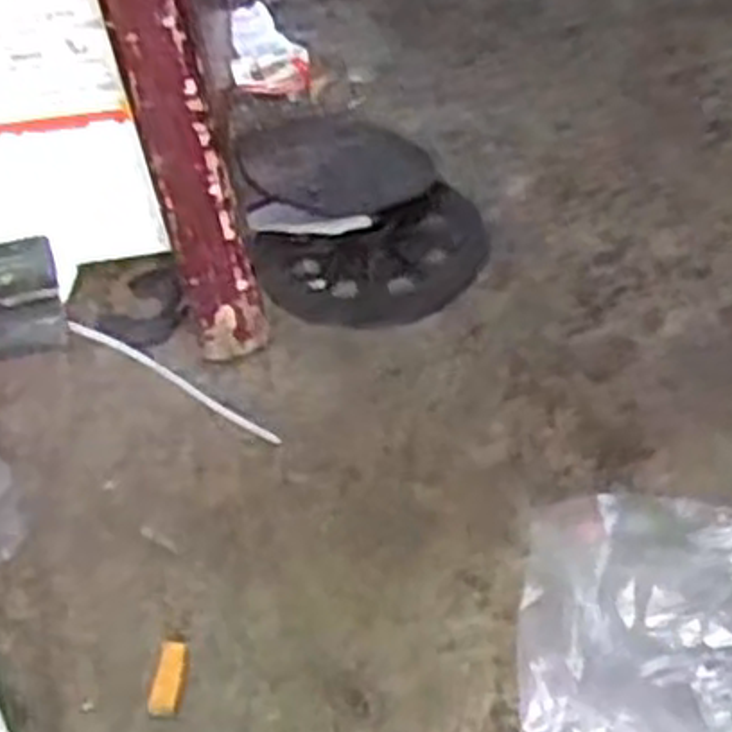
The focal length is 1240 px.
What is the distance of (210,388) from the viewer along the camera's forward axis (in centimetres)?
58.8

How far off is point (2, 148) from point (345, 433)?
202mm

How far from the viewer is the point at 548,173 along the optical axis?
2.242 ft

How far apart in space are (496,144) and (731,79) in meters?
0.157

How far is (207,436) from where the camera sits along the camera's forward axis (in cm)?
56.7

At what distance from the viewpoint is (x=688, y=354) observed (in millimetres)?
585

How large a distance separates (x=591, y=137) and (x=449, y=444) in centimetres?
24.1

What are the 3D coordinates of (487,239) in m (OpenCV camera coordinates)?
(0.064, -0.066, 0.649)

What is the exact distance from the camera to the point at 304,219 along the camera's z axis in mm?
633

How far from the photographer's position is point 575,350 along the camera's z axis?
1.944 feet

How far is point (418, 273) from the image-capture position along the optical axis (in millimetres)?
632

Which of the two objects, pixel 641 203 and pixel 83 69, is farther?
pixel 641 203

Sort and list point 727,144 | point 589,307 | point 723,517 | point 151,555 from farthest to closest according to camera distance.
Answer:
point 727,144 > point 589,307 > point 151,555 > point 723,517

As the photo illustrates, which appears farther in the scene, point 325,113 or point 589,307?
point 325,113

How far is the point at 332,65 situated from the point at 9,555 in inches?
14.25

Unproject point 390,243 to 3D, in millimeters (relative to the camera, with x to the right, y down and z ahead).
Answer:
(13, -63, 635)

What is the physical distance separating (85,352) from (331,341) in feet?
0.392

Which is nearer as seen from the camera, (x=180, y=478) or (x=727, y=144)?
(x=180, y=478)

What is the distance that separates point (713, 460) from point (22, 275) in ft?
1.102

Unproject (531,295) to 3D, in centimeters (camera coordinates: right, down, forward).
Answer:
(8.4, -3.6, 62.1)

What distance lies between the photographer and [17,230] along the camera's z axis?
0.612 meters

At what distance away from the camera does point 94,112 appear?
1.837ft

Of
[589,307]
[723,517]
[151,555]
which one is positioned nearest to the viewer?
[723,517]
